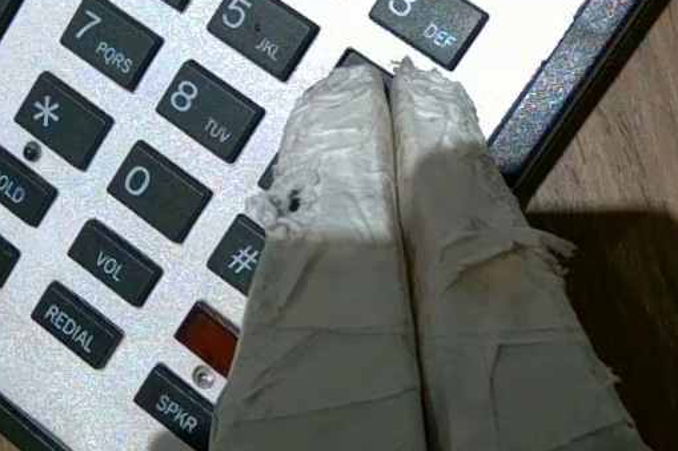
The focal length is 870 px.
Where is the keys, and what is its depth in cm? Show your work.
Pixel: (255, 24)
Edge pixels: (222, 2), (302, 55)
Apparent span = sqrt((302 - 222)**2 + (55 - 2)**2) = 96 px
True span ~ 1.4 cm
Distance from the camera = focal length * true span / apparent span = 870 * 1.4 / 96 = 12.7 cm
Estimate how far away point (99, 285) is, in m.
0.13
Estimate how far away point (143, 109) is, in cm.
13.2
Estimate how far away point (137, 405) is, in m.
0.13
